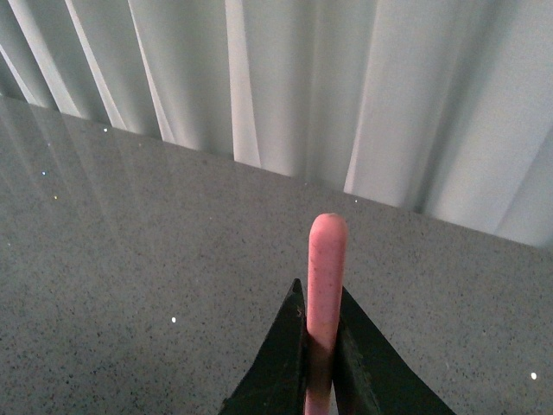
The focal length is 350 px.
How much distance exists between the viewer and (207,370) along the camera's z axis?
0.31 metres

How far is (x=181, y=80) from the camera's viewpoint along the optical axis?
52.2 cm

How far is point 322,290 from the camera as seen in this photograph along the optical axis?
0.241 feet

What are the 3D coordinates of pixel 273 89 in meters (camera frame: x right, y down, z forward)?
(-0.005, -0.161, 0.452)

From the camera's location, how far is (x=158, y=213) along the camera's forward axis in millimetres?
475

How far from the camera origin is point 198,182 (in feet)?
1.73

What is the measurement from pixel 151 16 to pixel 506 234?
1.779 feet

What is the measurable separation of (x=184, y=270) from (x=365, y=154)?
0.886ft

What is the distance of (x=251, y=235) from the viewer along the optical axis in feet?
1.44

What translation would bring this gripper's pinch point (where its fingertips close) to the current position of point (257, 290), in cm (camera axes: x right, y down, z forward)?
(-3.0, 6.3, 27.2)

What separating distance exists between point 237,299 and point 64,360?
0.17 m

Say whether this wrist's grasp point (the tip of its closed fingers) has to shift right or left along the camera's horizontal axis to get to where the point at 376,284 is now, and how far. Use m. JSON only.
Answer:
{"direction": "right", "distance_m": 0.101}

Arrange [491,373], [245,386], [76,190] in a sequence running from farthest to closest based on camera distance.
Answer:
1. [76,190]
2. [491,373]
3. [245,386]

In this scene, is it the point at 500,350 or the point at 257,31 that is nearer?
the point at 500,350

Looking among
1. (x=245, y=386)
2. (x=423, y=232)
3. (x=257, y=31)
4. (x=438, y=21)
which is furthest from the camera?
(x=423, y=232)

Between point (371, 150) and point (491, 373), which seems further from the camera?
point (371, 150)

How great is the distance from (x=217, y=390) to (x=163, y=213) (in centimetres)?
25.7

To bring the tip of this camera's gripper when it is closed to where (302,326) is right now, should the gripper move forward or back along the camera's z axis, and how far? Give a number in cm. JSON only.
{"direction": "back", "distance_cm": 2.3}

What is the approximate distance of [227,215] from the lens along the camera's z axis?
46.9 centimetres

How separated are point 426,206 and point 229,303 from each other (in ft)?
1.02

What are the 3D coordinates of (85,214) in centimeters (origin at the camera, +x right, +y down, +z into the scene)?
(-26.6, 0.4, 47.6)

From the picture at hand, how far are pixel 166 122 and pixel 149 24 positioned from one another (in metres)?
0.16

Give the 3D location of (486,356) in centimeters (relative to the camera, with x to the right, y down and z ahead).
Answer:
(19.2, 13.3, 31.2)

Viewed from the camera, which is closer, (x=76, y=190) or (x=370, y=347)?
(x=370, y=347)

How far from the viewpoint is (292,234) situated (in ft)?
1.44

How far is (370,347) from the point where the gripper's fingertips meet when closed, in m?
0.03

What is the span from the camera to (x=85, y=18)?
0.51 meters
